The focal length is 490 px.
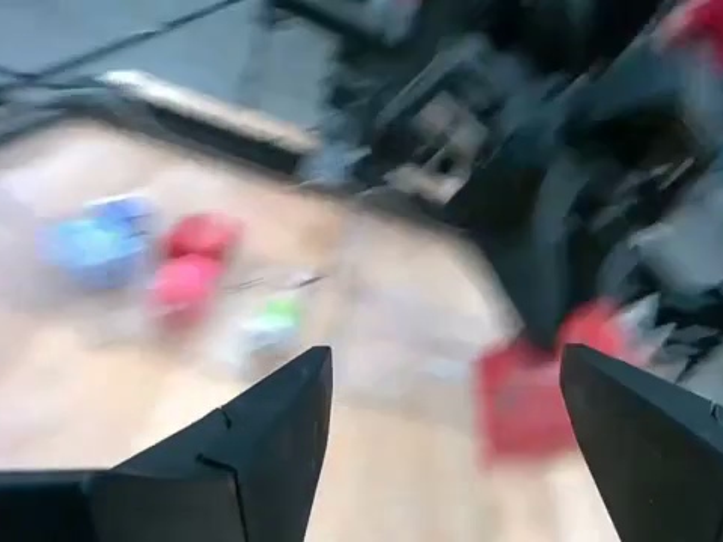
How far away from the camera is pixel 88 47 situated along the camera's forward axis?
291.2 centimetres

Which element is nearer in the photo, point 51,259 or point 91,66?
point 51,259

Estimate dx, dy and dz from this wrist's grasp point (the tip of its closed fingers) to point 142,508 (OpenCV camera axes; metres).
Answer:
(-0.038, 0.000, -0.065)

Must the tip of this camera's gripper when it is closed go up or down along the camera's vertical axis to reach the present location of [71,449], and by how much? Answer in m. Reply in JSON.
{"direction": "down", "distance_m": 0.086}

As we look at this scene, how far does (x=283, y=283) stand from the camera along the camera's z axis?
0.477m

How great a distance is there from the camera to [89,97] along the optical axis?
1.926 feet

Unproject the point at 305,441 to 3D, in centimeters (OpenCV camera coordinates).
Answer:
(-1.0, 3.0, 8.5)

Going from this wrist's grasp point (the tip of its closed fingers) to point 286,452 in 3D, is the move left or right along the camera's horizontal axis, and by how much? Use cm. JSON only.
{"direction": "left", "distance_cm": 3.0}

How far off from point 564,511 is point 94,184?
1.721ft

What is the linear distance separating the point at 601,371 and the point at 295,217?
51.3 cm

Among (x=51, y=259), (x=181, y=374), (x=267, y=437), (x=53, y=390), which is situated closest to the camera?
(x=267, y=437)

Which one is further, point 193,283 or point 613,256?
point 193,283

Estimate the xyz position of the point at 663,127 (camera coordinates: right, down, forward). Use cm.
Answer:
(13.4, -6.4, 20.6)

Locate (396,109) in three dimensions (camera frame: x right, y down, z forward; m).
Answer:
(0.014, -0.064, 0.192)

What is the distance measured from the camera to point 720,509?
0.057 metres

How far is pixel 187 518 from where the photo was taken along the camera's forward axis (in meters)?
0.050

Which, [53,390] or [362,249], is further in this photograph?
[362,249]

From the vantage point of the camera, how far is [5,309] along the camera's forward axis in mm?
363

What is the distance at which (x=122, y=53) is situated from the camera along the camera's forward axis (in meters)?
2.955

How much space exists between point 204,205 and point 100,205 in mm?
117

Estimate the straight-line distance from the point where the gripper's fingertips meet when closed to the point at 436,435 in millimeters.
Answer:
301

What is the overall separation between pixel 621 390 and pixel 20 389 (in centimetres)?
35.8

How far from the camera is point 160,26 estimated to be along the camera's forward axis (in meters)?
3.518

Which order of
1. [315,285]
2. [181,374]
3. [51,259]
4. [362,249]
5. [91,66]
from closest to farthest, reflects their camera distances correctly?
[181,374] → [51,259] → [315,285] → [362,249] → [91,66]

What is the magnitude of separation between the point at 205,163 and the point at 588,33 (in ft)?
1.571

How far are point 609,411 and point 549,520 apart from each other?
0.330 meters

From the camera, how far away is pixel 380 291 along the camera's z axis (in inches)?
20.27
